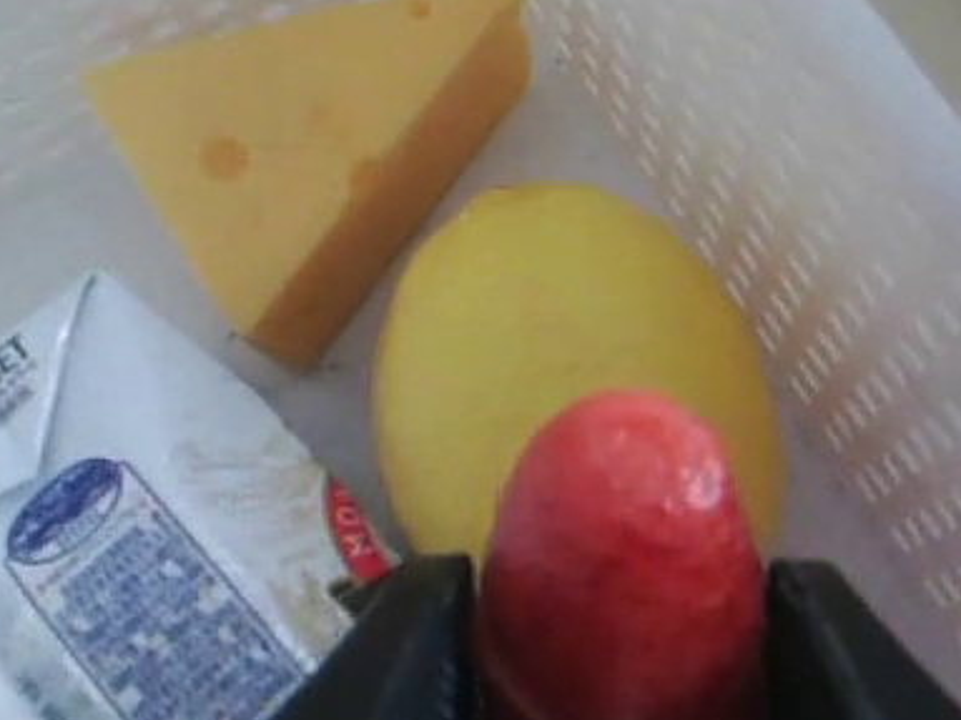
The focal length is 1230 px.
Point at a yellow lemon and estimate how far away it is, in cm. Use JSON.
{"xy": [570, 365], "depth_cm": 15.5}
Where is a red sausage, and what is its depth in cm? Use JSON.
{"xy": [626, 651], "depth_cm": 9.5}
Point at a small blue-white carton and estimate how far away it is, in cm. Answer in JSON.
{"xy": [94, 550], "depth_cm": 14.9}
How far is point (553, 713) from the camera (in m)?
0.099
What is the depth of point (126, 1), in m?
0.194
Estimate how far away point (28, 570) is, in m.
0.148
